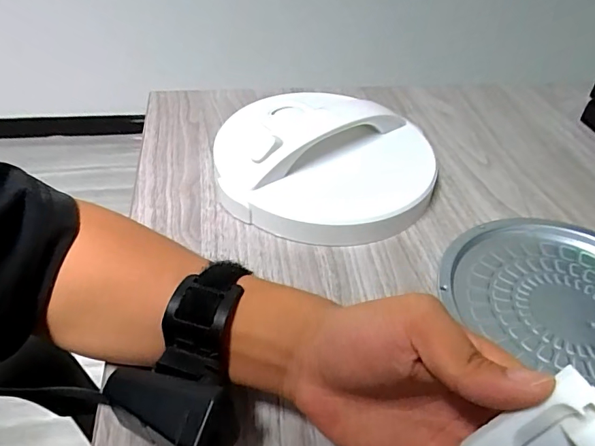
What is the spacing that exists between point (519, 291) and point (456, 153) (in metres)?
0.172

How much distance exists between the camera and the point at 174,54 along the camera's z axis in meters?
0.459

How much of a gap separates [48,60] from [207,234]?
0.352 metres

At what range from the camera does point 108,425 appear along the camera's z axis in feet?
0.842

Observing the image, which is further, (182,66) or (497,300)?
(182,66)

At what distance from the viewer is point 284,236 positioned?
1.202 feet

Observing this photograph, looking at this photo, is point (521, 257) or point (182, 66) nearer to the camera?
point (521, 257)

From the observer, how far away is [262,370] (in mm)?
230

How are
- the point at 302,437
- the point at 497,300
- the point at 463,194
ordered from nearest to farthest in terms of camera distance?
the point at 302,437 → the point at 497,300 → the point at 463,194

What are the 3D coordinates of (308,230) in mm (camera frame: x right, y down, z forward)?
(8, 6, 358)

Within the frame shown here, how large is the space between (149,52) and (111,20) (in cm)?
4.9

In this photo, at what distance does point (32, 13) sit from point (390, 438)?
516 mm

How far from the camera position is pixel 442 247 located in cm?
36.7

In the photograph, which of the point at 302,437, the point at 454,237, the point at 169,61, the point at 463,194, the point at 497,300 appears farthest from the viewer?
the point at 169,61

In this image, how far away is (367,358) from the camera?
0.188 metres

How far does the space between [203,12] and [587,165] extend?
0.395m

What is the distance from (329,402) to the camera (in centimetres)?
21.0

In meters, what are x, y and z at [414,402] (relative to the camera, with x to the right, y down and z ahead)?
(0.052, 0.080, 0.207)

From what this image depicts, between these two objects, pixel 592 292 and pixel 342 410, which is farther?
pixel 592 292

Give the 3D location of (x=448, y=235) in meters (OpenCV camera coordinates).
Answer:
(0.124, 0.010, 0.379)

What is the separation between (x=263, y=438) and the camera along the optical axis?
0.255 metres

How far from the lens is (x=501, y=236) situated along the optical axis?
0.377 meters

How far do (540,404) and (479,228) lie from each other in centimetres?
24.0
